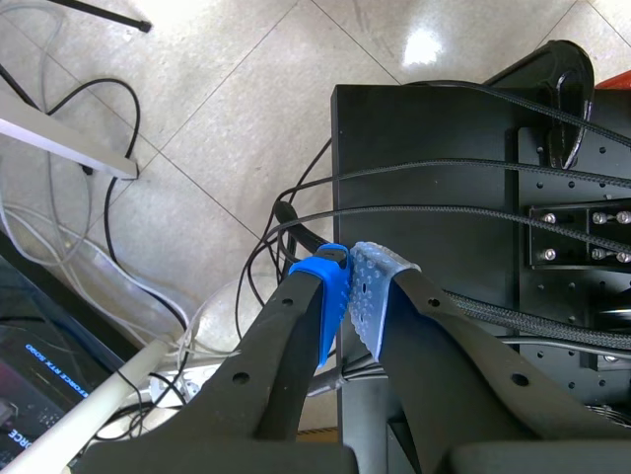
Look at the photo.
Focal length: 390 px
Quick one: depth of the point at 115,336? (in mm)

769 mm

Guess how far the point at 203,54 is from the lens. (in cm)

79.7 cm

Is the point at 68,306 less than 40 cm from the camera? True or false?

False

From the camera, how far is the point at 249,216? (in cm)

82.3 cm

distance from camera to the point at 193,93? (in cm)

79.9 cm

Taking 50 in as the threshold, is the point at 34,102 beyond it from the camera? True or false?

False

